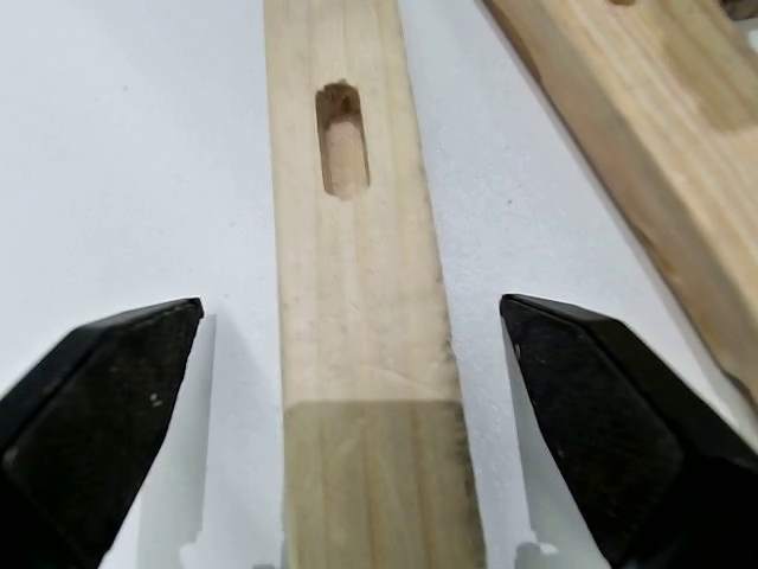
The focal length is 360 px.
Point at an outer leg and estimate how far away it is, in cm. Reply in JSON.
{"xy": [355, 260], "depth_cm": 8.1}
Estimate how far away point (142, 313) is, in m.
0.082
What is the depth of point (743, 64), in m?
0.086
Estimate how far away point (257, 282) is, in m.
0.109
